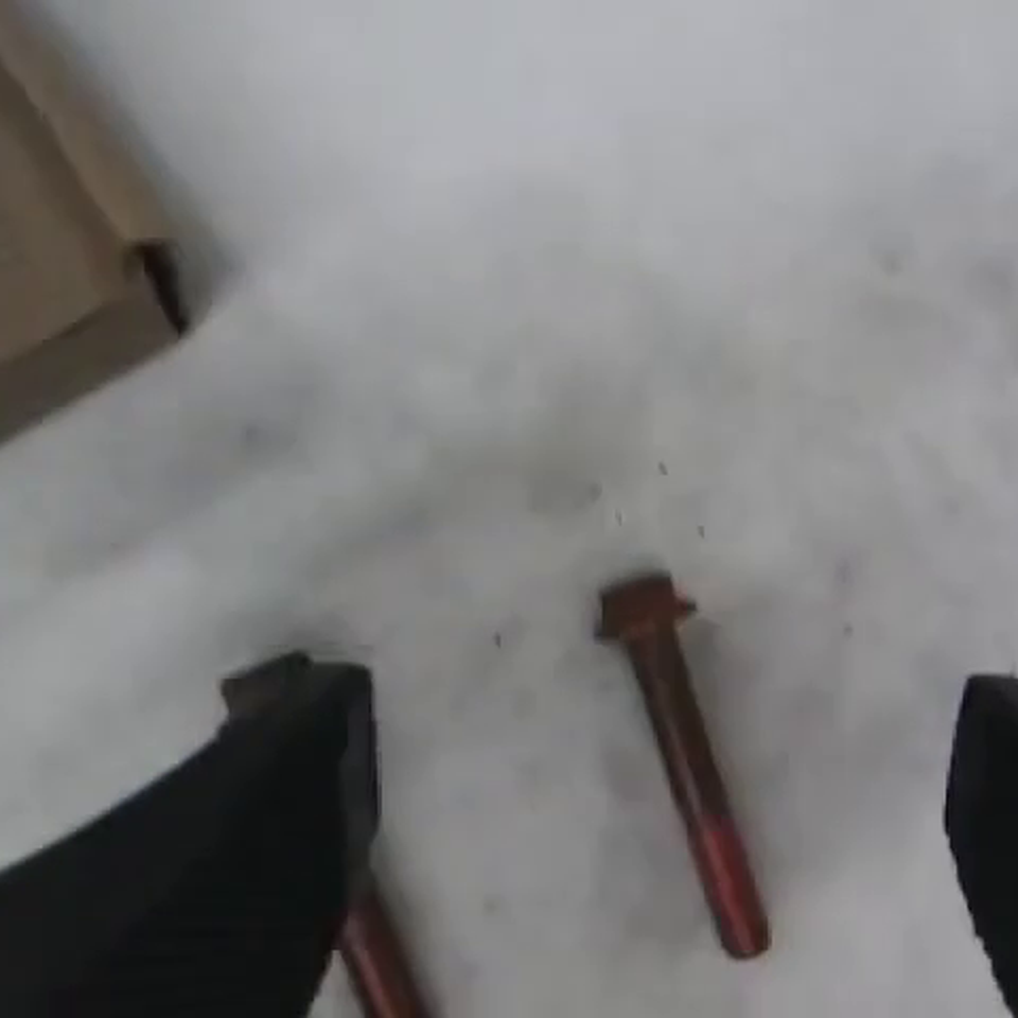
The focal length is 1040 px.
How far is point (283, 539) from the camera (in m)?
0.201
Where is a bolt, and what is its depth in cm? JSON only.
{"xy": [686, 777], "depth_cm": 19.9}
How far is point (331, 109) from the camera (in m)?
0.218
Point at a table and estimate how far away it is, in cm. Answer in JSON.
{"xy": [929, 255], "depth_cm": 24.2}
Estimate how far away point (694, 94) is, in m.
0.237
